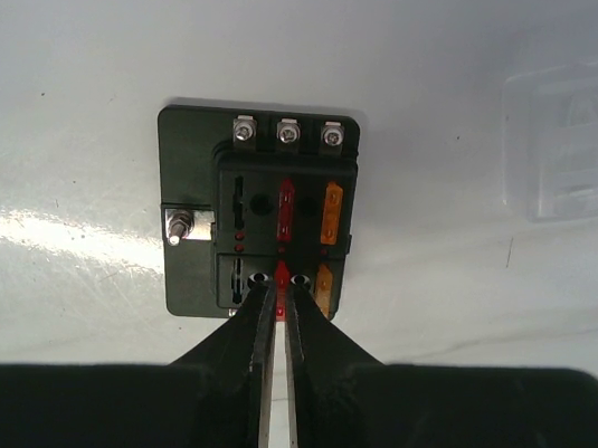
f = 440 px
depth gap the point at <411, 288> vs the point at <241, 190> - 40 mm
